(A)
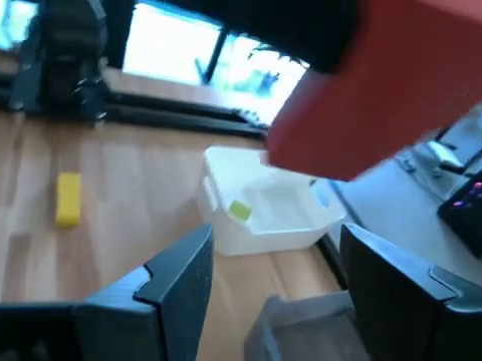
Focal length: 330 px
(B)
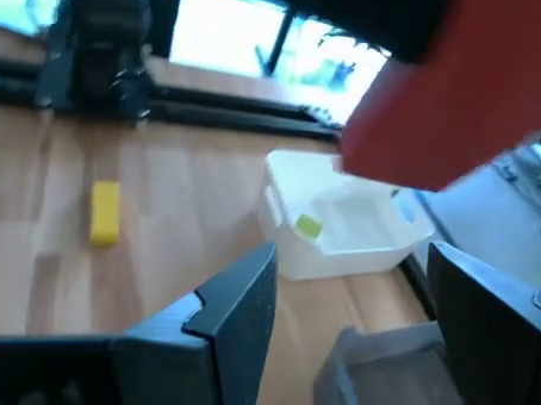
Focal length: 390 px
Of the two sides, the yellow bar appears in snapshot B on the left.
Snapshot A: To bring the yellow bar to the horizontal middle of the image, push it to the right.
